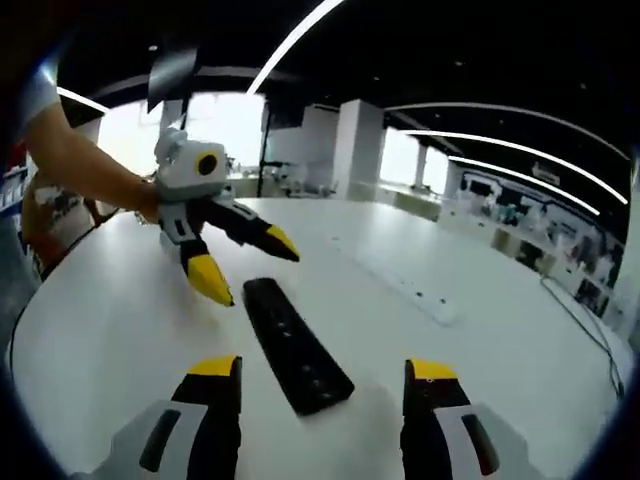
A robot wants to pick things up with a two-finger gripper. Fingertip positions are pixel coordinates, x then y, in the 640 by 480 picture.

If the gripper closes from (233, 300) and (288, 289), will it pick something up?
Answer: No

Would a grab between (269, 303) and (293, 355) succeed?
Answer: No

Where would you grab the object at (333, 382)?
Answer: [[236, 341], [328, 325]]

